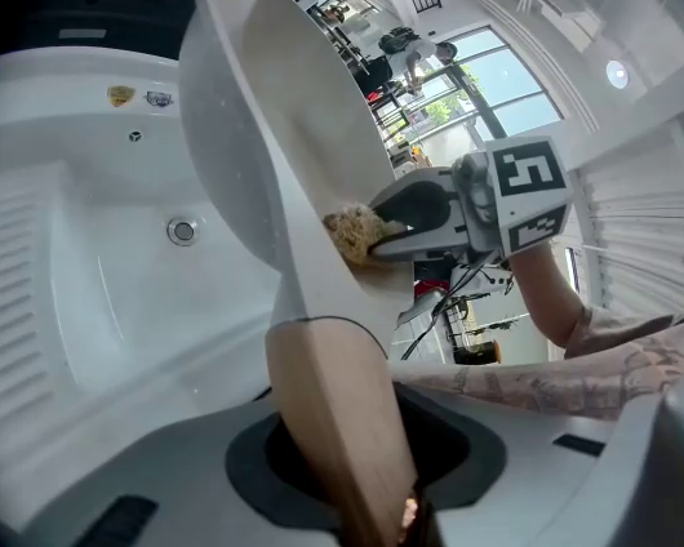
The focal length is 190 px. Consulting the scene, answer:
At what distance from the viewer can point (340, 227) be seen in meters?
0.19

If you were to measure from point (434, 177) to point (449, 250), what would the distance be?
82 mm

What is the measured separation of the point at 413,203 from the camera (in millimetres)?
206

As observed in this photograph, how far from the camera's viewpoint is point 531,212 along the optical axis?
0.10m

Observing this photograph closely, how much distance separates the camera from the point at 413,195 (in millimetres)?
199

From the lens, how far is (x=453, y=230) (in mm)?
159

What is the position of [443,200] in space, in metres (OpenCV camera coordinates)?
(0.103, -0.078, 0.180)

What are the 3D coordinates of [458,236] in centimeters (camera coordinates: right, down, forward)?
(10.4, -3.5, 15.6)

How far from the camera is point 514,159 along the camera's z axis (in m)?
0.11

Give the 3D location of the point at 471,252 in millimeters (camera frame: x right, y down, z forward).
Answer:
(127, -23, 168)

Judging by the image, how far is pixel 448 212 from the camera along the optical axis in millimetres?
167

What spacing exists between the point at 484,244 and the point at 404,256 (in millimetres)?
75

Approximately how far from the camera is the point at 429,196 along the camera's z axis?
19.4 centimetres

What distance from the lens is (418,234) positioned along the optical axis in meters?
0.17
